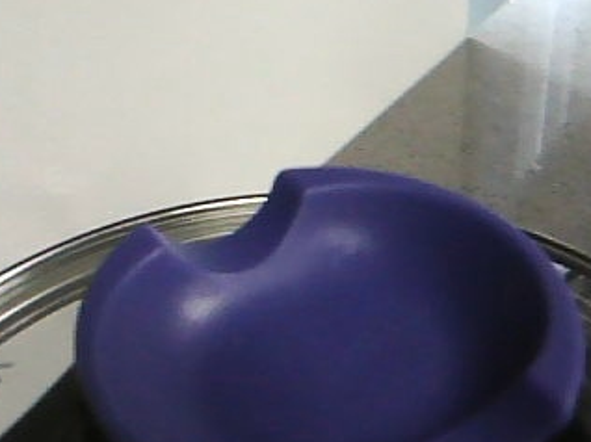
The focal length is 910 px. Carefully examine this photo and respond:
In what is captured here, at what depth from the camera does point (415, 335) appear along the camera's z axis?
0.392ft

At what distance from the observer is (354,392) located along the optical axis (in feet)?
0.37

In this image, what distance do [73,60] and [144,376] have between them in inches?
12.29

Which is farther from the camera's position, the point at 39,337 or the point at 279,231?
the point at 39,337

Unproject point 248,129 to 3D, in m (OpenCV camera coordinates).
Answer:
(-0.028, -0.053, 0.530)

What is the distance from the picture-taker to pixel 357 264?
12.8 cm

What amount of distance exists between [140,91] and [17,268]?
264 millimetres

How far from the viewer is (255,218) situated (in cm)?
13.7

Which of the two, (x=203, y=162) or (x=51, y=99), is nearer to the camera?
(x=51, y=99)

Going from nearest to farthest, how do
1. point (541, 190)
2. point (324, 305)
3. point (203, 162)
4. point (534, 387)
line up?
1. point (534, 387)
2. point (324, 305)
3. point (203, 162)
4. point (541, 190)

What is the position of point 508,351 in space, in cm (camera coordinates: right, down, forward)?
(2.6, 1.6, 11.3)

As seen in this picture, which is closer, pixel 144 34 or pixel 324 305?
pixel 324 305

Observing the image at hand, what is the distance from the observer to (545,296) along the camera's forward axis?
0.11m

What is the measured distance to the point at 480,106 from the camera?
2.239 feet

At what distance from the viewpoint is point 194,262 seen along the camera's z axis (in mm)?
127

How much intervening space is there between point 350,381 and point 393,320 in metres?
0.01

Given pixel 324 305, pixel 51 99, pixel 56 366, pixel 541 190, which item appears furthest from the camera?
pixel 541 190

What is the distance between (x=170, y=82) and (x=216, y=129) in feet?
0.17

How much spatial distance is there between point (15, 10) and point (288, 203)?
26.7 centimetres

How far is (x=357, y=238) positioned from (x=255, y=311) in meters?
0.02

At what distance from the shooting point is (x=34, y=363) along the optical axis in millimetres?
170

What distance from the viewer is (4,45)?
1.193 feet

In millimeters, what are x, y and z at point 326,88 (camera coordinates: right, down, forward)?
(20, -88, 601)
